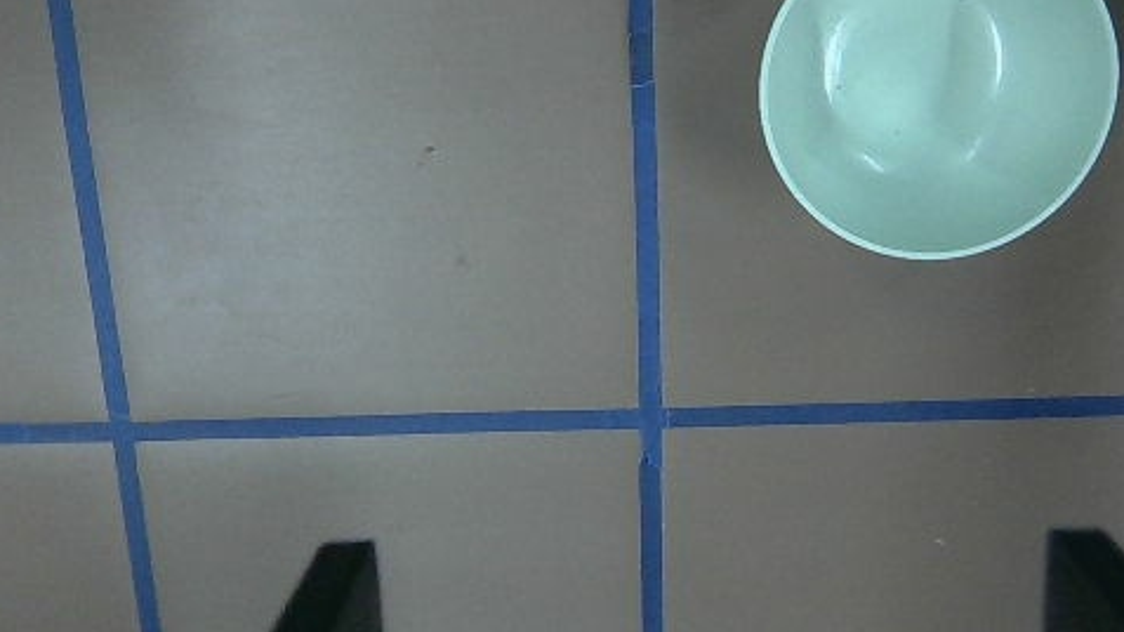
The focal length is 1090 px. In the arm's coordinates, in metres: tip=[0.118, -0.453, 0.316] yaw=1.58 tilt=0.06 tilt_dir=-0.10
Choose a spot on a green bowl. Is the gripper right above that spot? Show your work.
Green bowl: pixel (941, 53)
Where the gripper would land: (662, 184)
Gap right in the image ≈ 0.118 m
Gap up in the image ≈ 0.055 m
Image right, in the arm's axes = (cos(yaw), sin(yaw)) = (cos(1.58), sin(1.58)) = (-0.009, 1.000)
Image up, in the arm's axes = (-sin(yaw), cos(yaw)) = (-1.000, -0.009)
Move = gap right × image right + gap up × image up = 0.118 × (-0.009, 1.000) + 0.055 × (-1.000, -0.009) = (-0.056, 0.118) m
Goal = tip + move = (0.118, -0.453) + (-0.056, 0.118) = (0.062, -0.335) m
Length of the move = √((-0.056)² + 0.118²) = 0.131 m
Lined up (within 0.02 m)? 0.131 ≥ 0.02, so no
